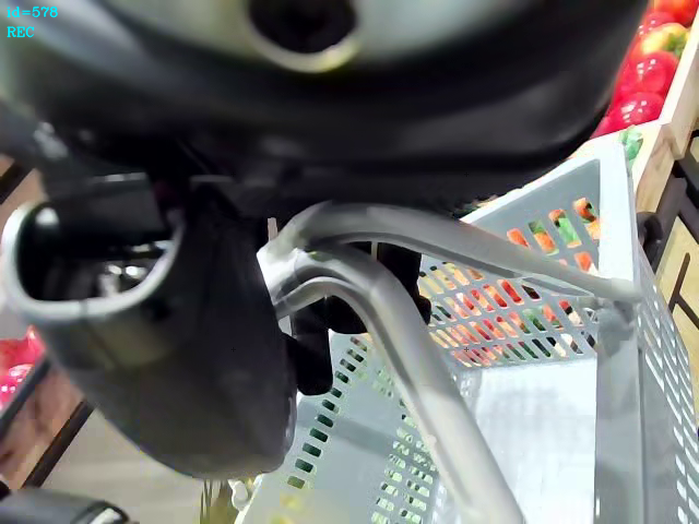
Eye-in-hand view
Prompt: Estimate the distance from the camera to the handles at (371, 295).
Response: 68 millimetres

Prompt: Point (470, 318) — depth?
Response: 312 millimetres

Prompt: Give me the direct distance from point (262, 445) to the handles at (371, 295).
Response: 45 millimetres

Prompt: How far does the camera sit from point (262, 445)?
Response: 77 millimetres

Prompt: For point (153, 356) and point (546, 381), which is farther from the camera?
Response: Point (546, 381)

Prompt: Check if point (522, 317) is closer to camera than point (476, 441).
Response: No

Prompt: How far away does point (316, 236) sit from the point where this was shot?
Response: 70 millimetres

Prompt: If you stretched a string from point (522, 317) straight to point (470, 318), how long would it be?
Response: 45 millimetres

